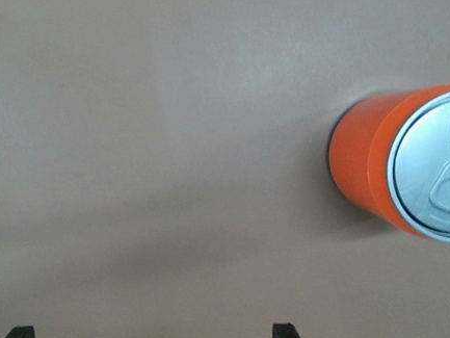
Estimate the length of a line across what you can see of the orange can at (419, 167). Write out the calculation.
Real size ≈ 15.8 cm
Edge pixels: (419, 89), (419, 235)
Size in pixels = 235 − 89 = 146 px
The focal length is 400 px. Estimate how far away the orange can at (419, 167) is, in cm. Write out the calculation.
Depth = focal length × real size ÷ size in pixels = 400 × 15.8 ÷ 146 = 43.3 cm
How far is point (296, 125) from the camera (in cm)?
62.1
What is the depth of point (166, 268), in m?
0.682
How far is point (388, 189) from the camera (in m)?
0.431
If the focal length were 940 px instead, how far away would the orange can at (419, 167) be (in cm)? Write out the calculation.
Depth = focal length × real size ÷ size in pixels = 940 × 15.8 ÷ 146 = 101.7 cm
